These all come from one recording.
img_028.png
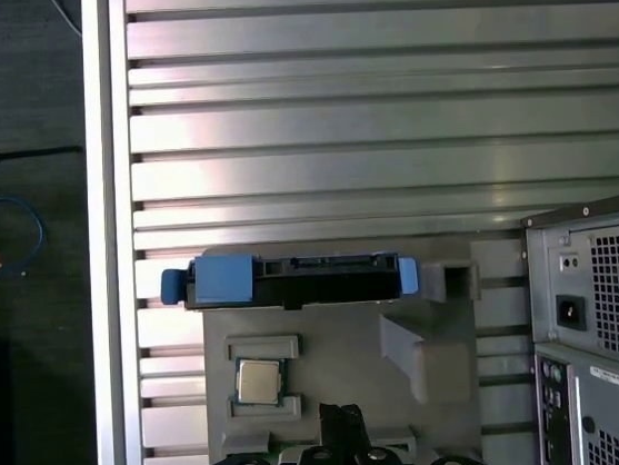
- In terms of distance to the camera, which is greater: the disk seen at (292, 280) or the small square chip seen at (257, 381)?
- The small square chip.
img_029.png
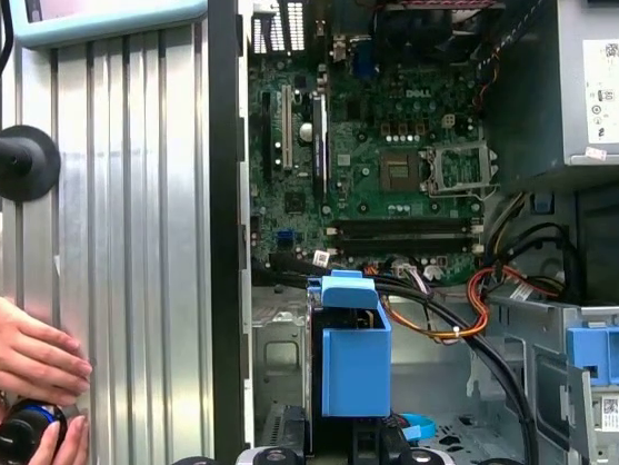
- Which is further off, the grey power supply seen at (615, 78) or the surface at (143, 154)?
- The surface at (143, 154).
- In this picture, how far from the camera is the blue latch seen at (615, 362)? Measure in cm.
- Approx. 30.4 cm.
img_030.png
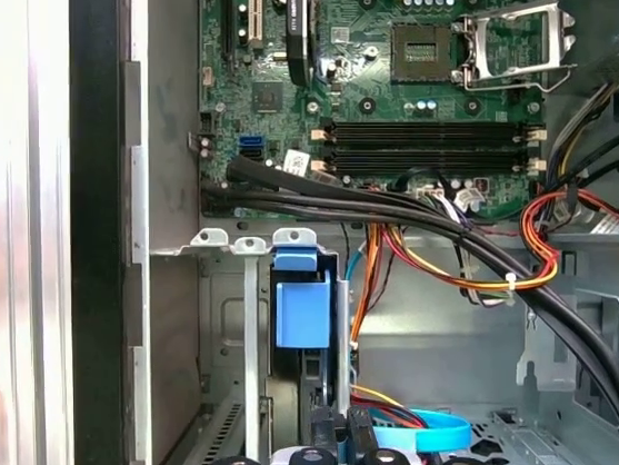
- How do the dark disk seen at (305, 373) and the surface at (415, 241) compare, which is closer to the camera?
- The dark disk seen at (305, 373).
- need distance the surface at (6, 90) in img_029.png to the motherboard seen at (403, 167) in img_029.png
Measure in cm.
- Approx. 44.4 cm.
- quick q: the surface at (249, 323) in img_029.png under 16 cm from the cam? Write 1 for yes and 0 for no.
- 0
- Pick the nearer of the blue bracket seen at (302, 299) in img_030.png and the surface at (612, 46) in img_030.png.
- The blue bracket seen at (302, 299) in img_030.png.
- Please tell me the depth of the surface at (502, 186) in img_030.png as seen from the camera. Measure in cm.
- Approx. 31.6 cm.
